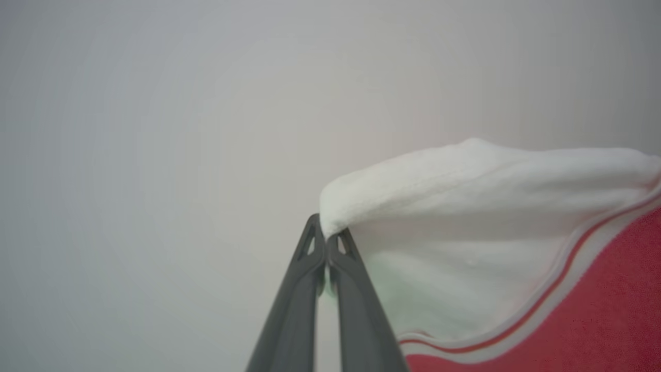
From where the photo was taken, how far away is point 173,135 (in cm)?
28.6

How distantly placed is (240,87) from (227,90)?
0.01 metres

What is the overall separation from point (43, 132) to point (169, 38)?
18.7 cm

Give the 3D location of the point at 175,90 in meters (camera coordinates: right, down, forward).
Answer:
(-0.172, -0.100, 0.283)

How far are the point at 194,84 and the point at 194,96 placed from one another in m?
0.01

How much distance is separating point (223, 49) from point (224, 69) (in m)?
0.02

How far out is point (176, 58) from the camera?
280mm

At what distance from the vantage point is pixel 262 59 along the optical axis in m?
0.28

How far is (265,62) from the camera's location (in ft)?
0.93

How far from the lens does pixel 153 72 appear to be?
0.28 m

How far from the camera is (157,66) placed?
0.28 m

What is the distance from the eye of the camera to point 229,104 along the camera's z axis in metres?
0.29

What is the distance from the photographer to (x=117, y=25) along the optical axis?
0.904 ft

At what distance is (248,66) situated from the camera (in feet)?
0.93

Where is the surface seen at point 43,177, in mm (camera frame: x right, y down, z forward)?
(-335, -1, 282)

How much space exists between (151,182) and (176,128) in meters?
0.07

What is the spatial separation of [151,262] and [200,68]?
0.759 feet

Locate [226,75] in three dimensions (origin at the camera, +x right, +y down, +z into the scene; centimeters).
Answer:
(-11.4, -11.6, 28.3)
